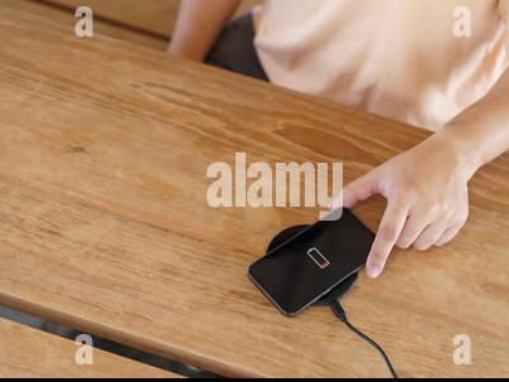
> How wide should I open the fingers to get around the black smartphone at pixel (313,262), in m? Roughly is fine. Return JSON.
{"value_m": 0.07}
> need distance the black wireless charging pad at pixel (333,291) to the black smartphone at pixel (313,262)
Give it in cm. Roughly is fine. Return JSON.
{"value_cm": 4}
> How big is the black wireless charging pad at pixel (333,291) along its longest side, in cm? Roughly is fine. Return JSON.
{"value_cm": 10}
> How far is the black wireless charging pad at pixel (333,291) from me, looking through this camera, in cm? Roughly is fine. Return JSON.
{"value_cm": 95}
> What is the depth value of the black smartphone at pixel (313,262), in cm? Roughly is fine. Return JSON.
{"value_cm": 98}
